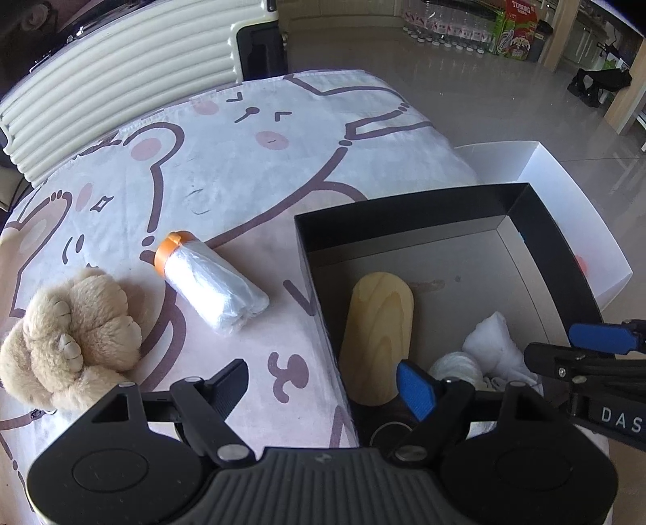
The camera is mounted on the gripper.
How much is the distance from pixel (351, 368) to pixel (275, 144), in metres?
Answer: 0.25
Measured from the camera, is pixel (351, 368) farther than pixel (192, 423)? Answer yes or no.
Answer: yes
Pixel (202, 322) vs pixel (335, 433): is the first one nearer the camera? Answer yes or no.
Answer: no
